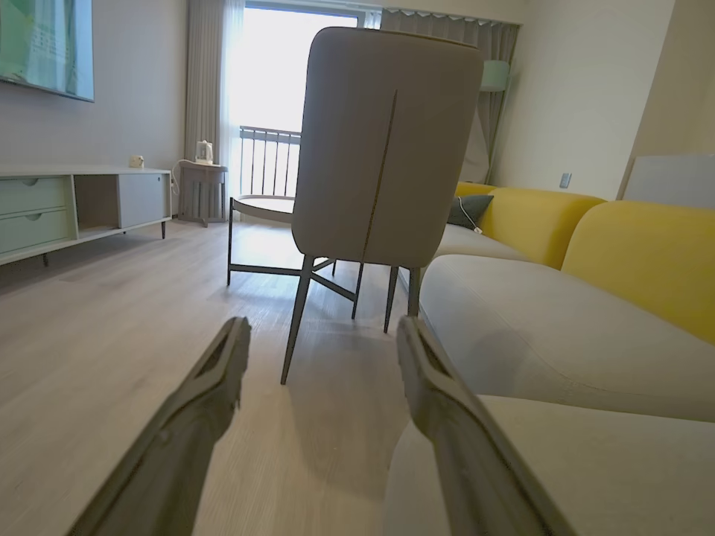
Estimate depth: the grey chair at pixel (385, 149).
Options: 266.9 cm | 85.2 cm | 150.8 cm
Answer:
85.2 cm
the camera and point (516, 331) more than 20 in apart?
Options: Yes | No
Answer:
Yes
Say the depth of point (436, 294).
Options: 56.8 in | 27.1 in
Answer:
56.8 in
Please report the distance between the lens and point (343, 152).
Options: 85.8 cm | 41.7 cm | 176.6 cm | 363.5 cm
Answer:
85.8 cm
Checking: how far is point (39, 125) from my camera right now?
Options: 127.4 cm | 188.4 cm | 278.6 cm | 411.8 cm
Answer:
188.4 cm
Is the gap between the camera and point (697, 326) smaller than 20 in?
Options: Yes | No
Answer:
No
